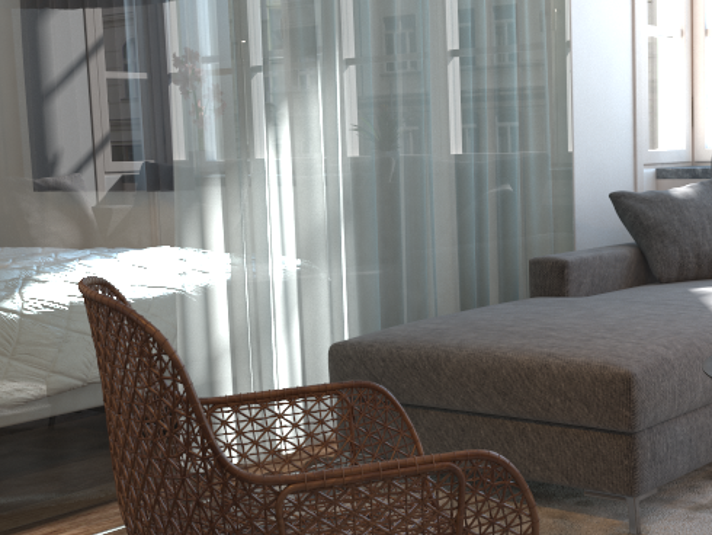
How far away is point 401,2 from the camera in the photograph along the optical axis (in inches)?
158

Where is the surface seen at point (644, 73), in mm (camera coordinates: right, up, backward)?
(1160, 783, -5117)

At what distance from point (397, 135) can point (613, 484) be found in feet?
4.84

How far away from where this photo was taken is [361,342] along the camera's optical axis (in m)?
3.49

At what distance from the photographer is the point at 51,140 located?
3.11 meters

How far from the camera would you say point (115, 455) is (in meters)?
2.18

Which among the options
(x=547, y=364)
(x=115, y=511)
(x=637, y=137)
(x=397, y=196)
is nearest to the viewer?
(x=547, y=364)

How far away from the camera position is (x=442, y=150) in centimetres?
418

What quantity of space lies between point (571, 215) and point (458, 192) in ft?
2.29

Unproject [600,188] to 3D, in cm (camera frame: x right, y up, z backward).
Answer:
(94, 31, -491)

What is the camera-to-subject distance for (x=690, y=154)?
544 cm

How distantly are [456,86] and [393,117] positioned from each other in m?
0.34

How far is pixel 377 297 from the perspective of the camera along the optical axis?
397 centimetres

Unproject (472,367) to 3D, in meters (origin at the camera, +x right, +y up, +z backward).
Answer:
(0.29, -0.25, -3.20)

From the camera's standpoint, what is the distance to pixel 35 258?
121 inches

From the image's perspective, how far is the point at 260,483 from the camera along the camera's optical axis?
1.93 m

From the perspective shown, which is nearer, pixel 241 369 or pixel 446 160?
pixel 241 369

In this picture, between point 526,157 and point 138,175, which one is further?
point 526,157

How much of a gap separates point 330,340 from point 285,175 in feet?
1.69

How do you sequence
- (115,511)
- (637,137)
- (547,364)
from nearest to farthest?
(547,364), (115,511), (637,137)

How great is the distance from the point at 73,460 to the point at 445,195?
1.58 metres

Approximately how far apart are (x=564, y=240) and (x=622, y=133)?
0.59m

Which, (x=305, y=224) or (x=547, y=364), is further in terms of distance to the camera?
(x=305, y=224)
